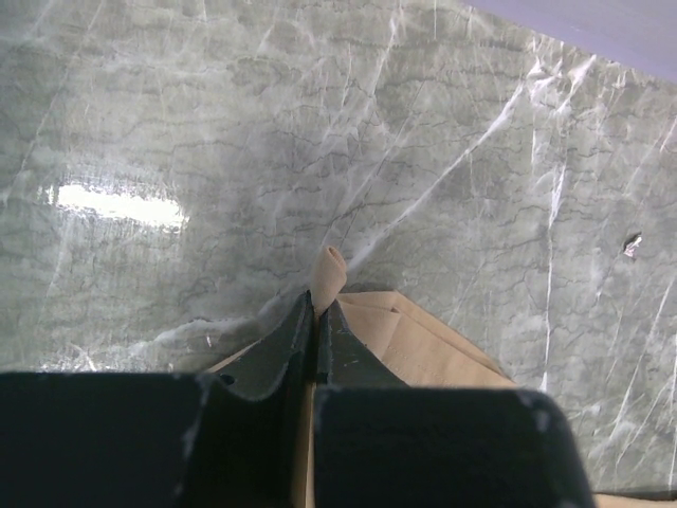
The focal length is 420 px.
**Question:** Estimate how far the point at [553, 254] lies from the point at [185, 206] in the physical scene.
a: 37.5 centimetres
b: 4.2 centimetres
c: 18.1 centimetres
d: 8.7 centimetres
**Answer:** c: 18.1 centimetres

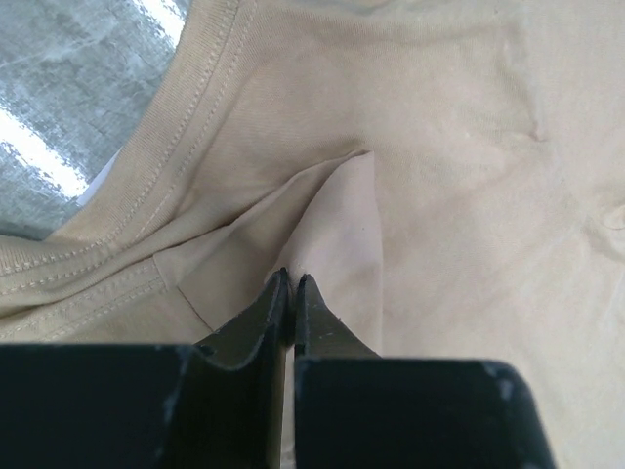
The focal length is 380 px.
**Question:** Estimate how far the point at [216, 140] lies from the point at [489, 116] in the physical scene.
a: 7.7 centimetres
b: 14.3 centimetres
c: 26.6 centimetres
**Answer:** b: 14.3 centimetres

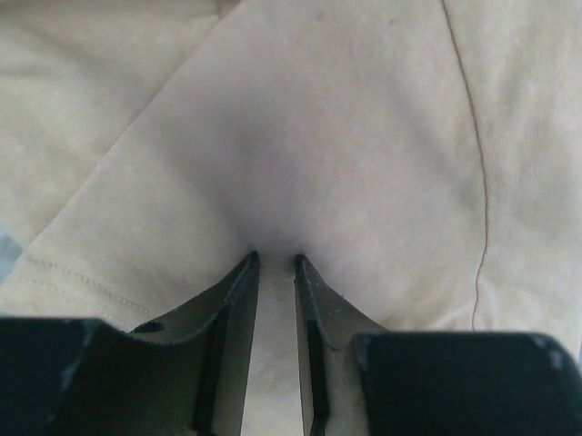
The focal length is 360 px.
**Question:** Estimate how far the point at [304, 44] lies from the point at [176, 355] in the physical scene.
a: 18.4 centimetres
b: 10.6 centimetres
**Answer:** b: 10.6 centimetres

